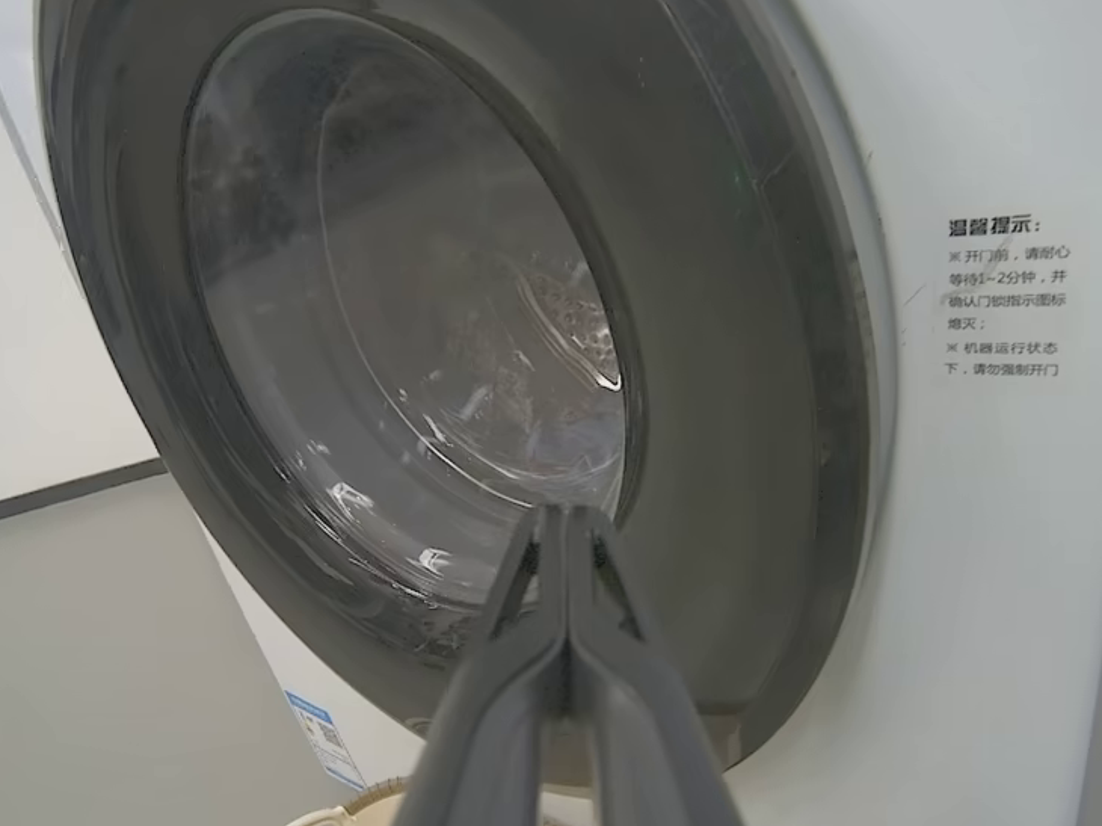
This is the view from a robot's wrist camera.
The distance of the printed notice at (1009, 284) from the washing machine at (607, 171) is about 10.7 centimetres.
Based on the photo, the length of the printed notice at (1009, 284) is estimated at 4.6 centimetres.
